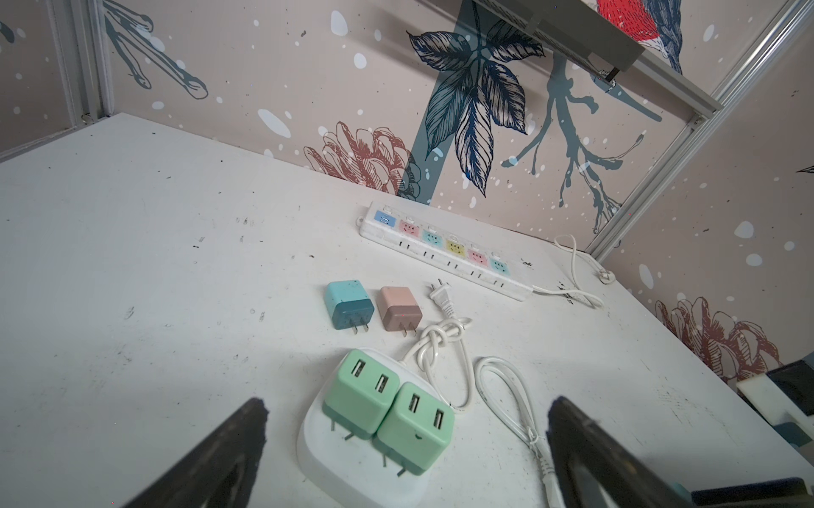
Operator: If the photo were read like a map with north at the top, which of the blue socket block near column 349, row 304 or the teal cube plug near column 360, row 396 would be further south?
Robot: The teal cube plug
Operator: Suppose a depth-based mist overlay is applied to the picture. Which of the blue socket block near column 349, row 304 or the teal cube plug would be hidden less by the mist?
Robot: The teal cube plug
